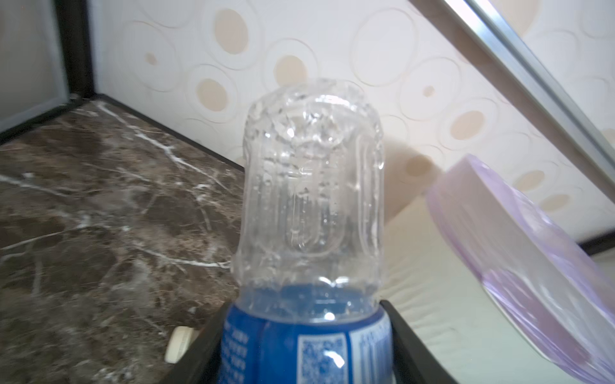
**Check: the surface at (559, 105) nearer than 30 inches to camera? Reply YES or NO.**
YES

**Range to the surface at (69, 263)? Answer in a sentence.**
Measured from the camera, the surface at (69, 263) is 9.6 inches away.

**The surface at (304, 60) — depth? Answer in a sentence.**
The range from the camera to the surface at (304, 60) is 14.6 inches.

**which is deeper the surface at (162, 30) or the surface at (204, 306)
Answer in a sentence.**
In this photo, of the surface at (162, 30) and the surface at (204, 306), the more distant one is the surface at (162, 30).

**From the camera's viewpoint, is the surface at (480, 331) closer in than the surface at (172, 19)? Reply YES or NO.**
YES

